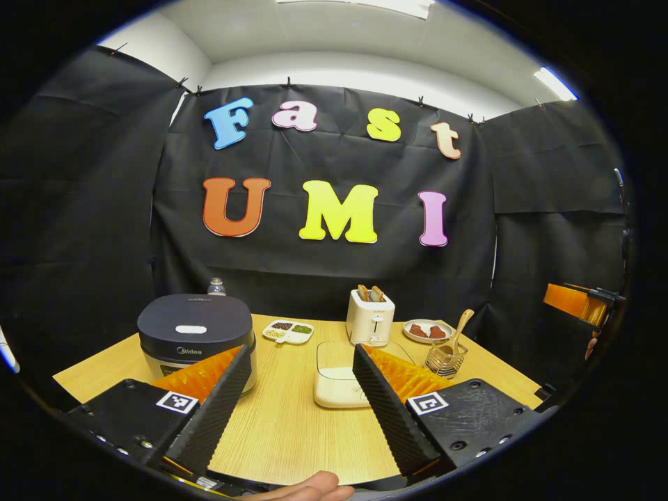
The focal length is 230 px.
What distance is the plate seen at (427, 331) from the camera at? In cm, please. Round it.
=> 77 cm, roughly.
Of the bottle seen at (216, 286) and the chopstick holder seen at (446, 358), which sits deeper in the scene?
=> The bottle is further away.
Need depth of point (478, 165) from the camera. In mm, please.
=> Point (478, 165) sits about 1030 mm away.
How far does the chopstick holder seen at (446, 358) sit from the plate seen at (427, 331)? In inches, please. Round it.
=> Around 13 in.
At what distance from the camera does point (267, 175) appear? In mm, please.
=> Depth: 915 mm.
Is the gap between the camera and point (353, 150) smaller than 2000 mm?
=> Yes
